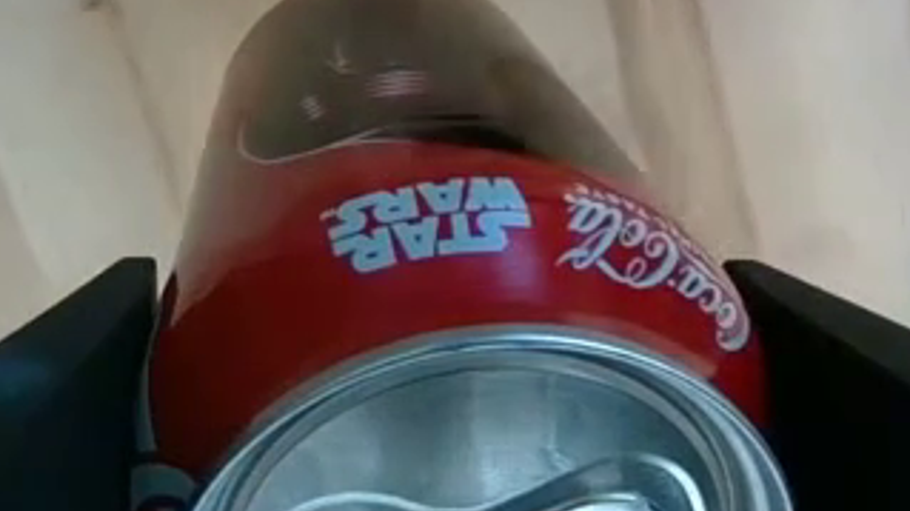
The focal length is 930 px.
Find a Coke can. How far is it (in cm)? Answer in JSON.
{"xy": [455, 446], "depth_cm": 7.5}
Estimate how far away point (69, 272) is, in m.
0.254
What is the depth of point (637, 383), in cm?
7.5
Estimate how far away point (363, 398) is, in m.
0.072
